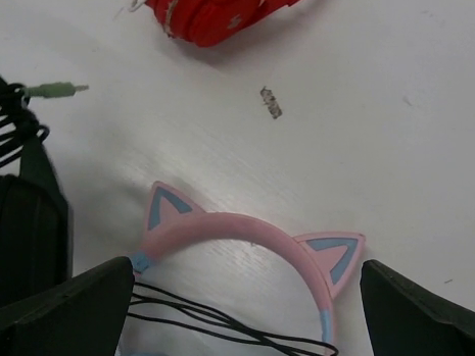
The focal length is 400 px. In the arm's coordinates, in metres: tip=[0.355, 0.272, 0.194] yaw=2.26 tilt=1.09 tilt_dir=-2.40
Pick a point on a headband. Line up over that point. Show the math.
Headband: at (325, 259)
Spot straight below the gripper: (276, 288)
Error right in the image ≈ 0.037 m
Error up in the image ≈ 0.019 m
Image right, in the arm's axes = (cos(yaw), sin(yaw)) = (cos(2.26), sin(2.26)) = (-0.636, 0.772)
Image up, in the arm's axes = (-sin(yaw), cos(yaw)) = (-0.772, -0.636)
Move = error right × image right + error up × image up = 0.037 × (-0.636, 0.772) + 0.019 × (-0.772, -0.636) = (-0.038, 0.016) m
Goal = tip + move = (0.355, 0.272) + (-0.038, 0.016) = (0.317, 0.288) m
Distance to move = √((-0.038)² + 0.016²) = 0.041 m
Lined up before moving (within 0.02 m)? 0.041 ≥ 0.02, so no
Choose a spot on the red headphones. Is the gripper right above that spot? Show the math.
Red headphones: at (202, 9)
Spot straight below the gripper: (276, 288)
Error right in the image ≈ -0.050 m
Error up in the image ≈ 0.206 m
Image right, in the arm's axes = (cos(yaw), sin(yaw)) = (cos(2.26), sin(2.26)) = (-0.636, 0.772)
Image up, in the arm's axes = (-sin(yaw), cos(yaw)) = (-0.772, -0.636)
Move = error right × image right + error up × image up = -0.050 × (-0.636, 0.772) + 0.206 × (-0.772, -0.636) = (-0.127, -0.170) m
Goal = tip + move = (0.355, 0.272) + (-0.127, -0.170) = (0.228, 0.102) m
Distance to move = √((-0.127)² + (-0.170)²) = 0.212 m
Lined up (within 0.02 m)? 0.212 ≥ 0.02, so no
